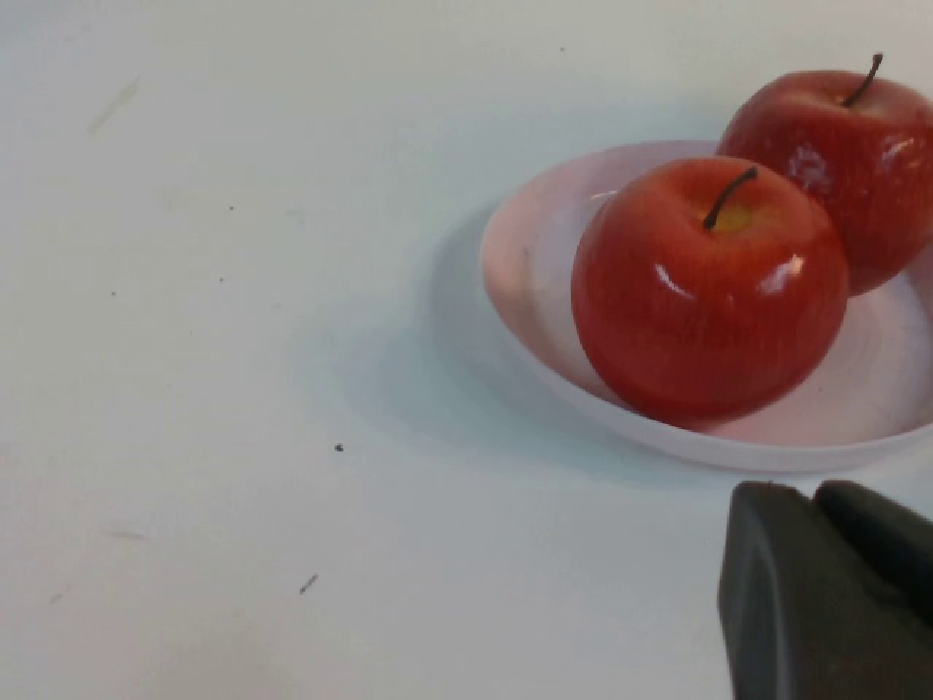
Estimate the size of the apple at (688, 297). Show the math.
Real size ≈ 7.7 cm
Opposite edges: (587, 352), (829, 222)
Size in the image = √((829 - 587)² + (352 - 222)²) = 275 px
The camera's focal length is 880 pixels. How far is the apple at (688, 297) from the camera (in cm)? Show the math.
Depth = focal length × real size / size in the image = 880 × 7.7 / 275 = 24.6 cm
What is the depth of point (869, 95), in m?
0.288
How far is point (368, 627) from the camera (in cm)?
23.1
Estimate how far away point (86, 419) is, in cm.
28.6
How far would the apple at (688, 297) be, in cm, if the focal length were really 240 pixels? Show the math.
Depth = focal length × real size / size in the image = 240 × 7.7 / 275 = 6.7 cm
